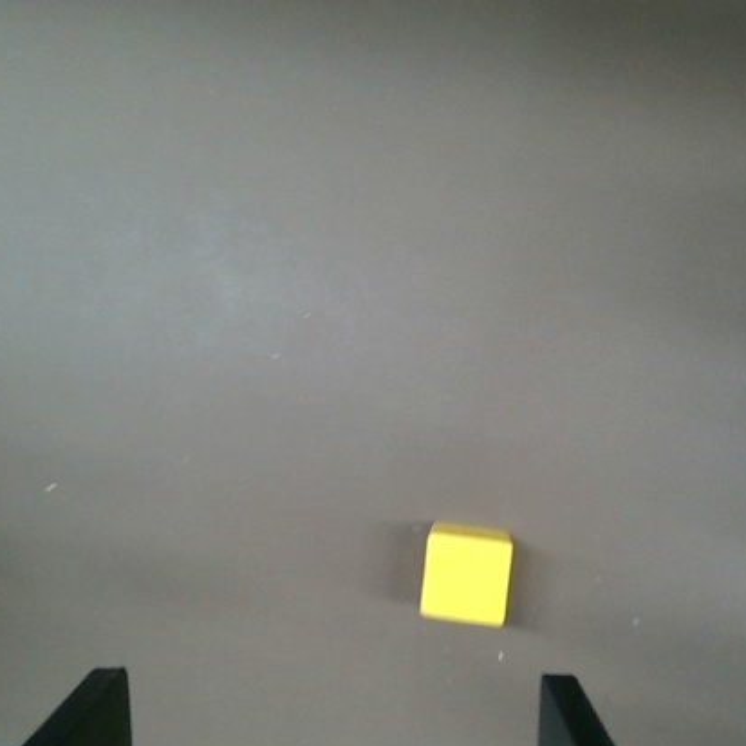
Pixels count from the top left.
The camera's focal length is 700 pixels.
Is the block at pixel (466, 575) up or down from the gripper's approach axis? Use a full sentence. To aim directly at the block at pixel (466, 575), the end effector must shift, in its own frame, down.
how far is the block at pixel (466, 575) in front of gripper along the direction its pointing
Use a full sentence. Moving straight along its axis, the tool tip reaches the level of the block at pixel (466, 575) after 0.239 meters.
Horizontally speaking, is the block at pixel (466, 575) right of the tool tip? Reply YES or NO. YES.
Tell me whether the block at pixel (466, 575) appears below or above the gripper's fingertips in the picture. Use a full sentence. The block at pixel (466, 575) appears above the gripper's fingertips in the picture.
